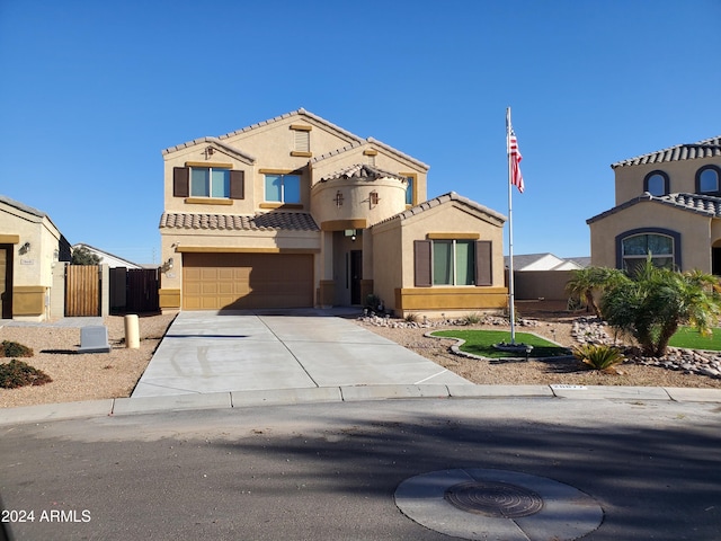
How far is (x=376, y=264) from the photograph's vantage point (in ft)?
71.4

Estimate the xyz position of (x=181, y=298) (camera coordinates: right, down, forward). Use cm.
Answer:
(-705, 109, 2261)

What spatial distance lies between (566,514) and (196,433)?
4.33 meters

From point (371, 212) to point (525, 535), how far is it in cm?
1871

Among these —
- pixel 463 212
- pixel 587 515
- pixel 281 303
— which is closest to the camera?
pixel 587 515

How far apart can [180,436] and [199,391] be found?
92.9 inches

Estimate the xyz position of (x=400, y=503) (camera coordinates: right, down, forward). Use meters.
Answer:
(0.33, 1.91, 4.70)

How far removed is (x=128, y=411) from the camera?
8.11 meters

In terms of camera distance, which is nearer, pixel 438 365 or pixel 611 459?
pixel 611 459

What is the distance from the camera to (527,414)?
7941 millimetres

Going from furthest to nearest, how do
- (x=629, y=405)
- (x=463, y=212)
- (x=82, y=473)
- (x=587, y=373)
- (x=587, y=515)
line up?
(x=463, y=212), (x=587, y=373), (x=629, y=405), (x=82, y=473), (x=587, y=515)

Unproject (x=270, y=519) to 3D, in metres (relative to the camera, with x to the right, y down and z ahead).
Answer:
(-0.69, 1.91, 4.39)

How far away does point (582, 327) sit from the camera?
16922 millimetres

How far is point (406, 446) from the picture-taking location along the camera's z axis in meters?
6.30

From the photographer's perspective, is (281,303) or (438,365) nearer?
(438,365)

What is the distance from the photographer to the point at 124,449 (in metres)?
6.26

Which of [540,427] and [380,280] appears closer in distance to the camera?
[540,427]

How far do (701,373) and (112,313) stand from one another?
20050mm

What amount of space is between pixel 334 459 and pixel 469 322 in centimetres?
1280

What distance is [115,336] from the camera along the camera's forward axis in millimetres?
15797

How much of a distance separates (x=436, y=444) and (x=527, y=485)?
4.67ft

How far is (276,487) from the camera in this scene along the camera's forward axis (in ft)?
16.5

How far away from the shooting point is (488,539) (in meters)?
4.11
